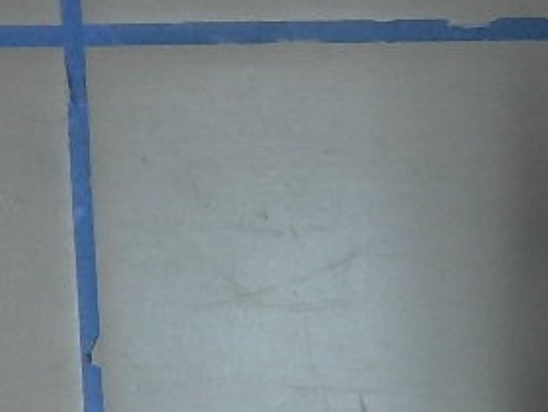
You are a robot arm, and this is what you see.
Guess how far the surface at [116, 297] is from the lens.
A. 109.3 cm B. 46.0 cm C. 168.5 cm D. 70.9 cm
B
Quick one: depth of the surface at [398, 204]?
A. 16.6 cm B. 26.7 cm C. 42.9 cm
C
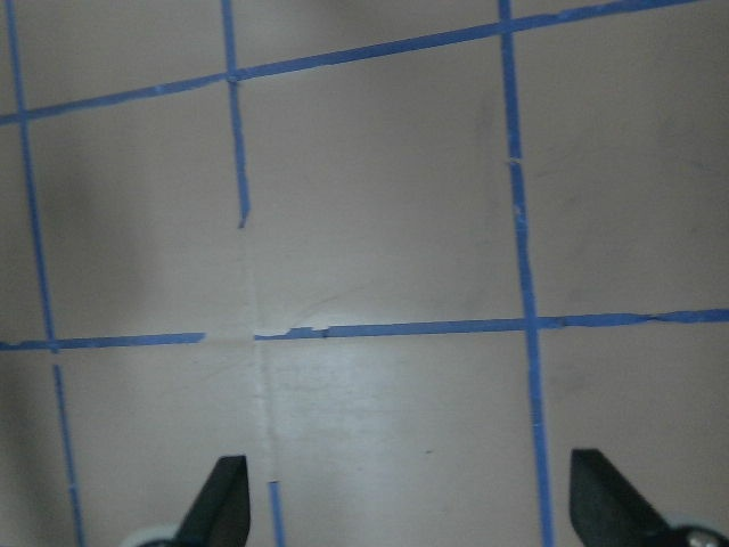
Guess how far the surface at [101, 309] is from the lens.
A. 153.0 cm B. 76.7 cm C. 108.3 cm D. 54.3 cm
D
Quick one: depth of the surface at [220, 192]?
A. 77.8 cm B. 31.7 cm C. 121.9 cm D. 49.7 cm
D
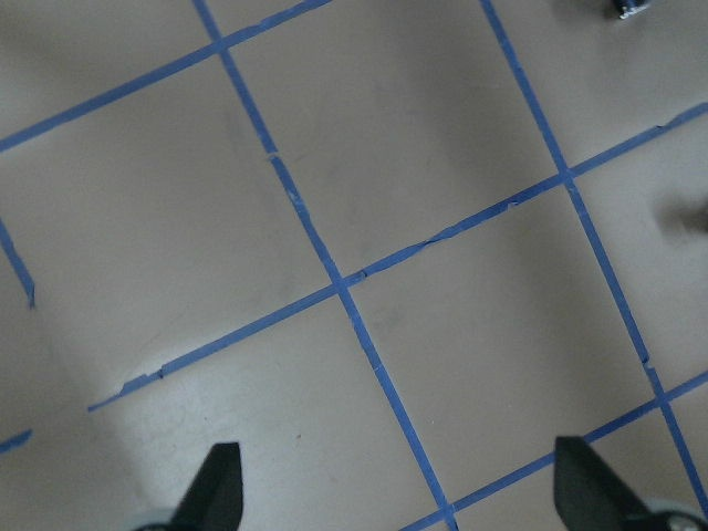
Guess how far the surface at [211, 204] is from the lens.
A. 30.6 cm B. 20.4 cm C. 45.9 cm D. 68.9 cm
C
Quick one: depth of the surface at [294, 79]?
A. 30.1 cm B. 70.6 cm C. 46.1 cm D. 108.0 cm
C
